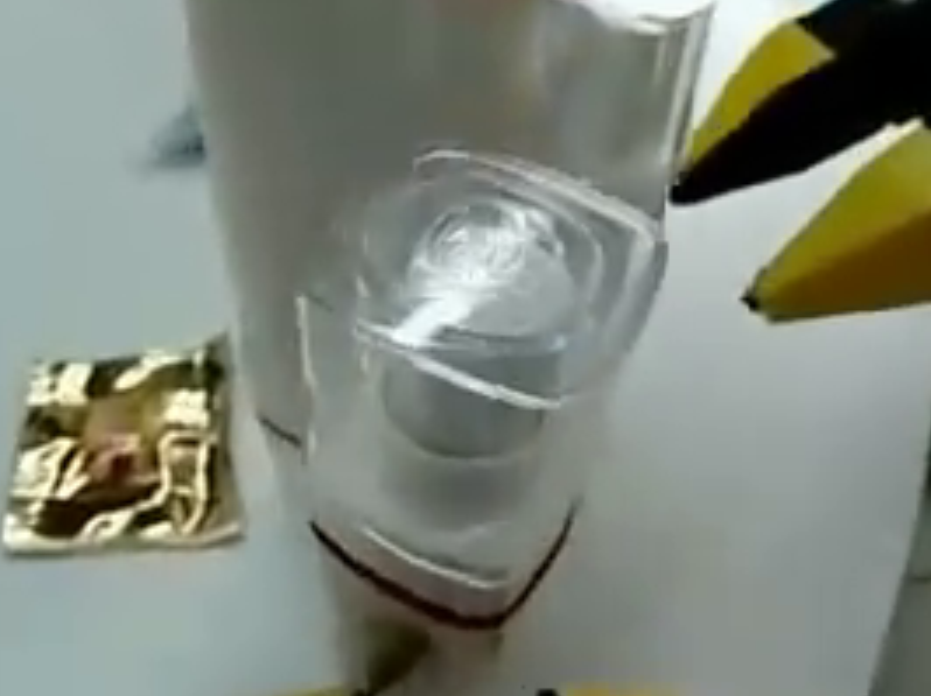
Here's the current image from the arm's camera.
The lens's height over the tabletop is 15.8 centimeters.
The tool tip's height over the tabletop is 3.1 centimeters.
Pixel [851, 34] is 11.5 centimeters above the tabletop.
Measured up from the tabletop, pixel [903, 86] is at 10.7 centimeters.
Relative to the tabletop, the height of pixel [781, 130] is 9.2 centimeters.
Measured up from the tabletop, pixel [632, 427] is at 0.0 centimeters.
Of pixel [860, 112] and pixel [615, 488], pixel [860, 112] is higher.
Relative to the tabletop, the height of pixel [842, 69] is 10.8 centimeters.
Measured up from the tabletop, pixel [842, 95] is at 10.2 centimeters.
